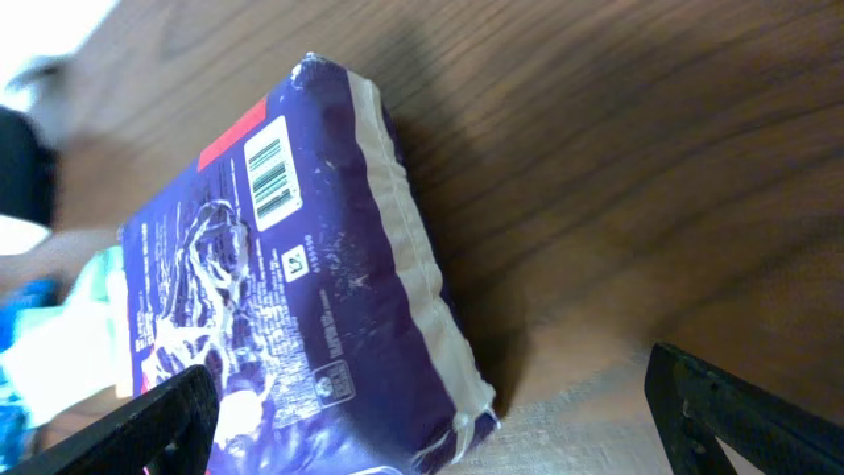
Estimate how much forward motion is left before the fingertips draw level with the package at pixel (285, 277). I need it in inches.

1.2

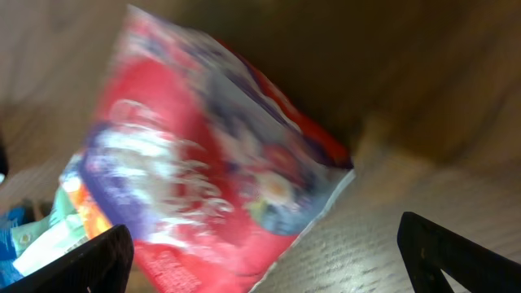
Estimate how much forward motion is left before the fingertips draw level with the package at pixel (212, 170). I need it in inches.

1.1

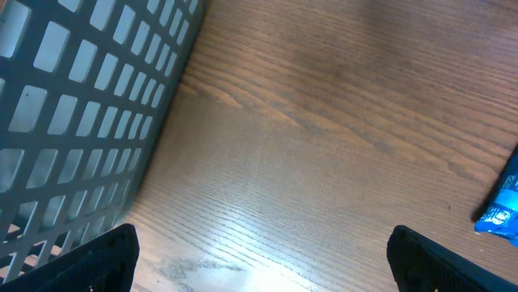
Estimate how much forward motion is left before the fingertips draw level with the blue packet. I need it in inches.

5.3

